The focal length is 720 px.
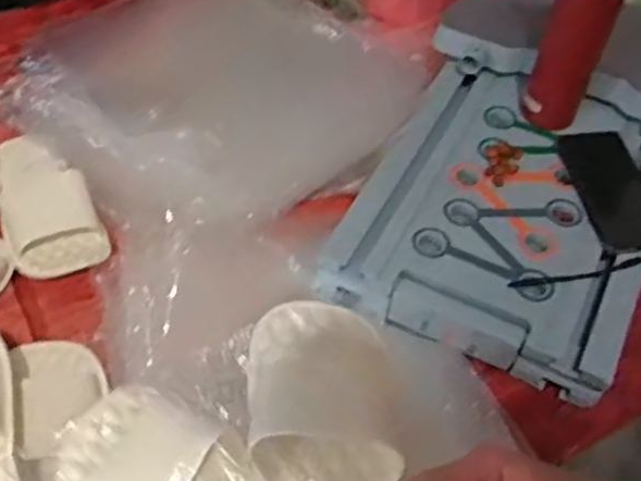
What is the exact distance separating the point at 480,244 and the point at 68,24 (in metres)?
0.704

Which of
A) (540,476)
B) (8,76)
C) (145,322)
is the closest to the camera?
(540,476)

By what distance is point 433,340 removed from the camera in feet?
2.446

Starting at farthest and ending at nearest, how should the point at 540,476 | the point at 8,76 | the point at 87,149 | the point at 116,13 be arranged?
1. the point at 116,13
2. the point at 8,76
3. the point at 87,149
4. the point at 540,476

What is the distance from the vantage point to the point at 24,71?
0.992m

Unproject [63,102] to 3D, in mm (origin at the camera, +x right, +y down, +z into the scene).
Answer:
(-328, -175, 920)

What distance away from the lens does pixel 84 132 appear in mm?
879

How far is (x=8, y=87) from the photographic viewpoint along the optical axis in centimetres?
96.7

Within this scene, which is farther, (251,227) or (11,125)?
(11,125)

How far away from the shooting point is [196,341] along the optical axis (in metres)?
0.686

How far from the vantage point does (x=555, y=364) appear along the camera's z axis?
697 millimetres

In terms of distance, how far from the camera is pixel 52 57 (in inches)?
40.13

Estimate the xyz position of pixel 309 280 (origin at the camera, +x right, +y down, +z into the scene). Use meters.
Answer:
(-0.012, 0.043, 0.785)

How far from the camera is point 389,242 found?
75.9 centimetres

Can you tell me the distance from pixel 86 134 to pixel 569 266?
578mm

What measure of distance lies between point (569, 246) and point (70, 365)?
534 millimetres

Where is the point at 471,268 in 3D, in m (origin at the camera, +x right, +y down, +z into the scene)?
(0.155, 0.029, 0.749)

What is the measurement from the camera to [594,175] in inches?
32.96

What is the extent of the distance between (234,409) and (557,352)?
33.9cm

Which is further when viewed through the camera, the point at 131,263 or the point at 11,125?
the point at 11,125

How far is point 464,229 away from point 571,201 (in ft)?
0.431

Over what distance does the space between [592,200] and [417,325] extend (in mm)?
251

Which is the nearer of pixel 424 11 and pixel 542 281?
pixel 542 281
